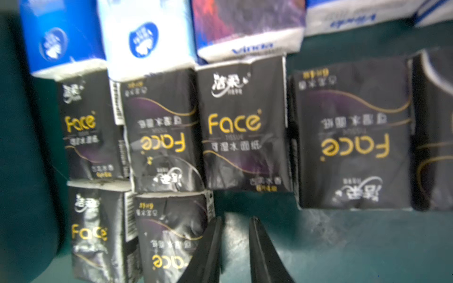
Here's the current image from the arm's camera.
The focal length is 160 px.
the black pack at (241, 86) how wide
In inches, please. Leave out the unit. 1.7
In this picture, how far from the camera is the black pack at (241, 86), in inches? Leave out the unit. 3.0
